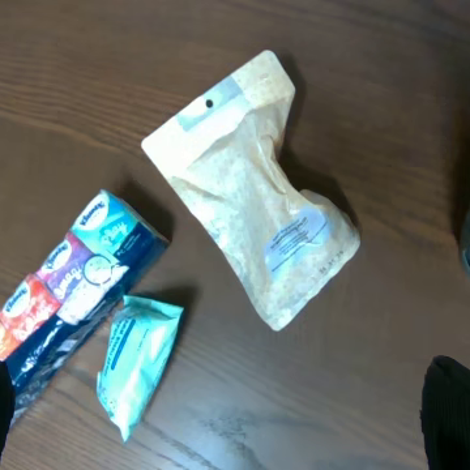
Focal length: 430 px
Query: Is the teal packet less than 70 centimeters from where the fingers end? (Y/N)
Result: Y
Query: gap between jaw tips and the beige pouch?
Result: 28.9 centimeters
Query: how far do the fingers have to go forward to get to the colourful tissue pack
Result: 25.0 centimeters
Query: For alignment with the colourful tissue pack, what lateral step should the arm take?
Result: 11.5 centimeters left
